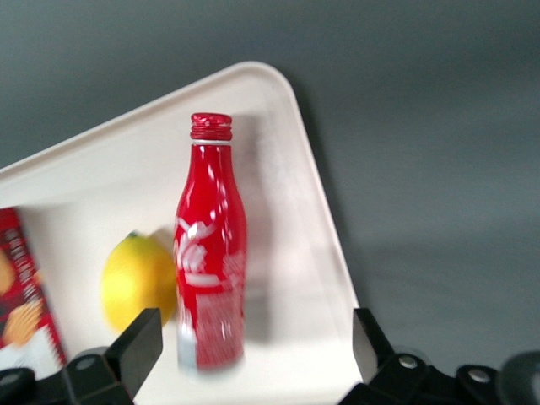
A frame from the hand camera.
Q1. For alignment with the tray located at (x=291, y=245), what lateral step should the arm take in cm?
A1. right 2.3

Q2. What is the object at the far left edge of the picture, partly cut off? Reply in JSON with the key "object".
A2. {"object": "red snack package with pictures of golden-brown biscuits or crackers"}

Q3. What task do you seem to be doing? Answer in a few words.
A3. Probably picking or placing grocery items

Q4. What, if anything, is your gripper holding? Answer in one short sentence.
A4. My gripper isn't holding anything.

